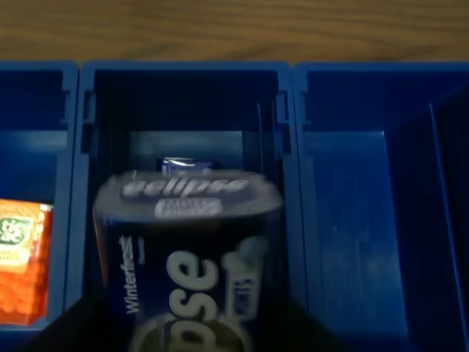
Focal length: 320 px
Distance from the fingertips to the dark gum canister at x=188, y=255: 38 mm.
